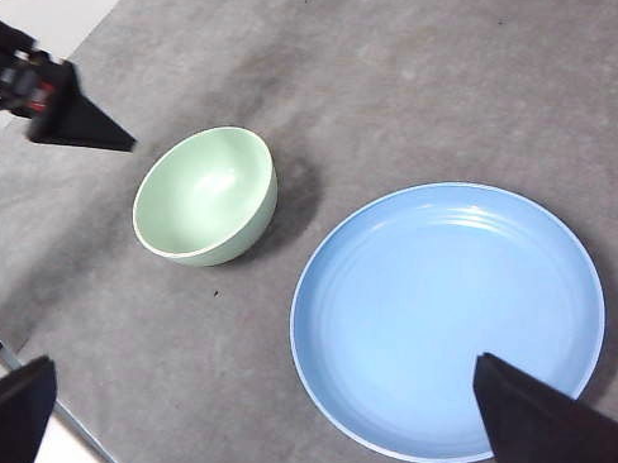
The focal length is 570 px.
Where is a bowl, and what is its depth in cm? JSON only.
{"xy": [205, 194], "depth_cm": 55.1}
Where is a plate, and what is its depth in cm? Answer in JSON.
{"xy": [447, 315], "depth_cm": 39.0}
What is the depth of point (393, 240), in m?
0.432
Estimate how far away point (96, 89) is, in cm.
73.8
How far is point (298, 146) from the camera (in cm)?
53.7
